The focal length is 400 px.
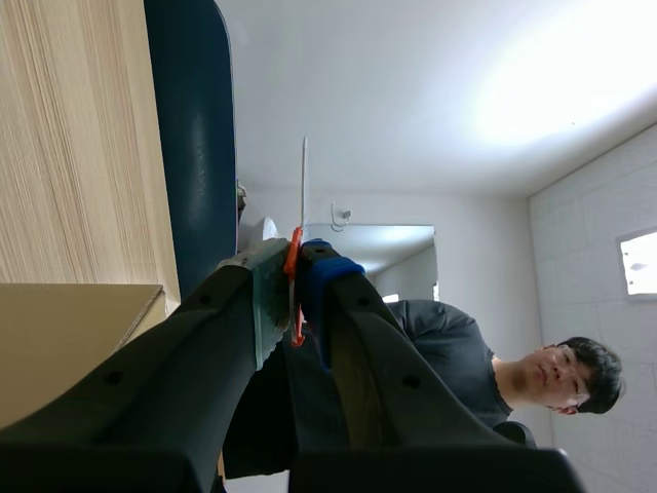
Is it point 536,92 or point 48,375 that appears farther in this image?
point 536,92

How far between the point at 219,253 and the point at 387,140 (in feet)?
5.355

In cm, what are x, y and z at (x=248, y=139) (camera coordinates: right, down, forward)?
(-45.6, -55.6, 213.7)

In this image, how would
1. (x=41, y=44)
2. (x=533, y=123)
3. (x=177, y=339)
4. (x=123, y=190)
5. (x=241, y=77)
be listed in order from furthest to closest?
(x=533, y=123) → (x=241, y=77) → (x=123, y=190) → (x=41, y=44) → (x=177, y=339)

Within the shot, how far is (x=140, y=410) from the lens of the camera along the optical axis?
0.060m

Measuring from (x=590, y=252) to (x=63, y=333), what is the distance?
2.581 m

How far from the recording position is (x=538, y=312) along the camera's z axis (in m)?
2.704

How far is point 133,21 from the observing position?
400 mm

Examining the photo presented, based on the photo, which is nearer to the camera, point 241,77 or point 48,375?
point 48,375

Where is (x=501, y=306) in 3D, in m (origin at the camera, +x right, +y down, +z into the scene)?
(1.131, 0.427, 2.716)

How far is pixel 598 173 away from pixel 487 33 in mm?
1297

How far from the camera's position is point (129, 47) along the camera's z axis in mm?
395

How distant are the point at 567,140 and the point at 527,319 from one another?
1.252 meters

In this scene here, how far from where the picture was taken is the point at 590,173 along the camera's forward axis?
2228mm

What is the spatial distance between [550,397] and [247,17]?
4.595 feet

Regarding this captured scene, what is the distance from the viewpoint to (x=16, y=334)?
0.151 m

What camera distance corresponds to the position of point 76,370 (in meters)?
0.140

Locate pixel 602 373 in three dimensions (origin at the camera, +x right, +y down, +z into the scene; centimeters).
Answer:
(61.1, 29.6, 90.6)

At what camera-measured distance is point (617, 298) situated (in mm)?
2039

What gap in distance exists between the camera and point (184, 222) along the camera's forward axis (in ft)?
1.889

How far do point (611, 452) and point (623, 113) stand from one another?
170.8 centimetres

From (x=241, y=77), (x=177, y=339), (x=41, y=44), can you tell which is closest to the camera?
(x=177, y=339)
